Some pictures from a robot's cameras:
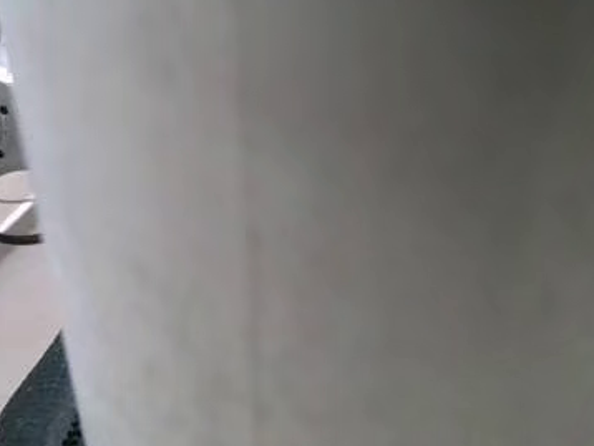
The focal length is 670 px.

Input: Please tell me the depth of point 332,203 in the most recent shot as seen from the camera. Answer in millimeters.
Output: around 45 mm
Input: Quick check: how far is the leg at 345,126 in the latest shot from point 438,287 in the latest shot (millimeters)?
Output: around 13 mm
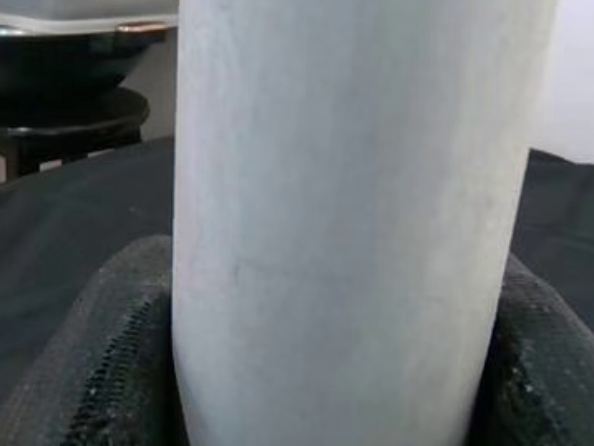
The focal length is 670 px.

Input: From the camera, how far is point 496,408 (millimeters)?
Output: around 68 mm
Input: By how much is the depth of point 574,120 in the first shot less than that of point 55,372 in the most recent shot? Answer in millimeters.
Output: 21 mm
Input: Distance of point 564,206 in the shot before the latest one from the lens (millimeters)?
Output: around 45 mm
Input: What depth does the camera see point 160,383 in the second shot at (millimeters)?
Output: around 69 mm
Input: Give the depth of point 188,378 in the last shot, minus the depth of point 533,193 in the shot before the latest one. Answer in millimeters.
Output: 23 mm
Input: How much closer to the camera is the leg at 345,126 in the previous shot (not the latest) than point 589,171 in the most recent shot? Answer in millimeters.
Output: 537 mm
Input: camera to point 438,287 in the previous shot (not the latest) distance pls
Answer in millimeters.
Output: around 48 mm
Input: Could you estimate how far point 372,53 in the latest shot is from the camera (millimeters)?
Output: around 53 mm
